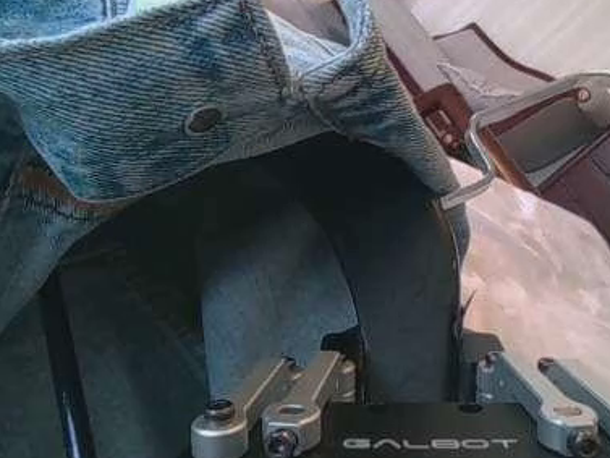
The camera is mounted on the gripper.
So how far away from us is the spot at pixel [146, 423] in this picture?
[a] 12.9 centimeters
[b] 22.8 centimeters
[b]

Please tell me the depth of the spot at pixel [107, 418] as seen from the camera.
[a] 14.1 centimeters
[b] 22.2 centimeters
[b]

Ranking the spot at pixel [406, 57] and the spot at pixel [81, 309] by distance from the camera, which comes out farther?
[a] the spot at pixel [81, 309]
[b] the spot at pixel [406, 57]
[b]

